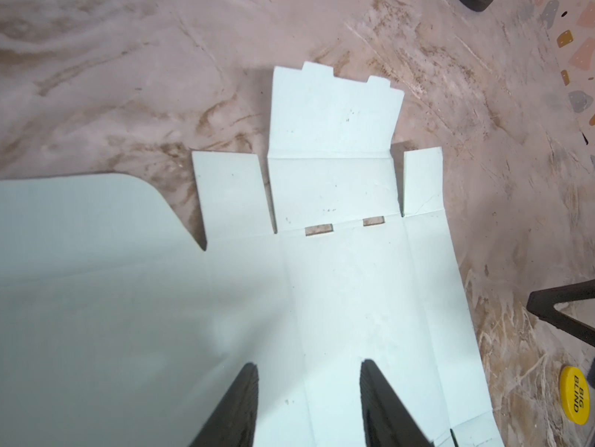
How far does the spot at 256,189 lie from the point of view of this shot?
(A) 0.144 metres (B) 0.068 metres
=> (A) 0.144 metres
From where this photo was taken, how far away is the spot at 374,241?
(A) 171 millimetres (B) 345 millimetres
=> (A) 171 millimetres
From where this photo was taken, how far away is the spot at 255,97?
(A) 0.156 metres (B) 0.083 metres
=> (A) 0.156 metres
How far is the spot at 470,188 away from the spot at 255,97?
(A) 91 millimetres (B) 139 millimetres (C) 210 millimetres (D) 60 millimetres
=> (C) 210 millimetres
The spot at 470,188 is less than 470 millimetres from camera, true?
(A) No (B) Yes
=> (B) Yes
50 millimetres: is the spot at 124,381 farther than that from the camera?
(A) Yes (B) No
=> (A) Yes
